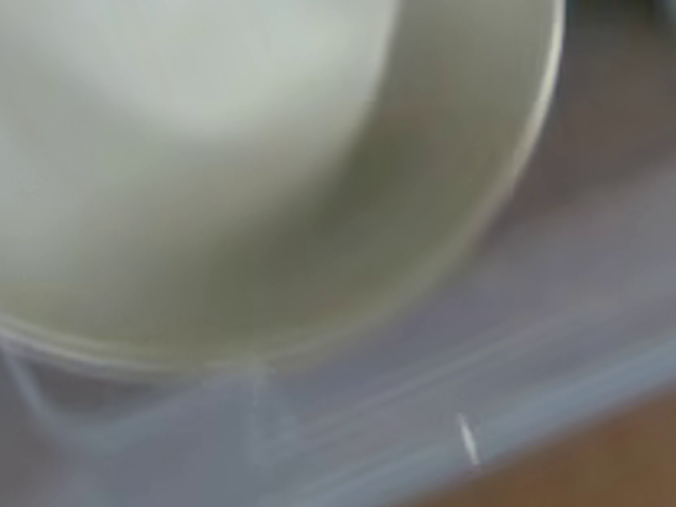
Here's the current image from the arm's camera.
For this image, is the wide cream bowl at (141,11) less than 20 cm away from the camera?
no
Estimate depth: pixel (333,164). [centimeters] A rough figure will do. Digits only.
33
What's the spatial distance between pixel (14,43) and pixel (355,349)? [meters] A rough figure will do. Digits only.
0.14
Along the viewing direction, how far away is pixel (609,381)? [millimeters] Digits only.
364
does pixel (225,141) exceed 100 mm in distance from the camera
yes
